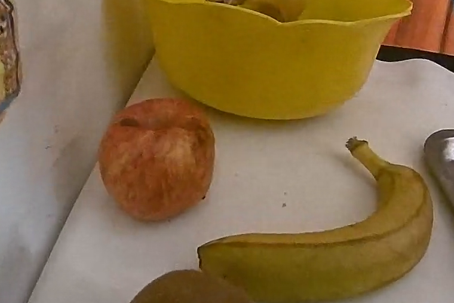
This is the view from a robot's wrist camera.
If you number the objects in this photo along a horizontal line so that the banana at pixel 356,259 gets a larger number than the red apple at pixel 156,151, do you start counting from the left or right? left
Suppose a bug flipped the camera feed horizontally. Would the red apple at pixel 156,151 then show up to the left or right of the banana at pixel 356,259? right
If you rotated this photo by 180 degrees, would the banana at pixel 356,259 be the higher of the two, compared with the red apple at pixel 156,151? yes
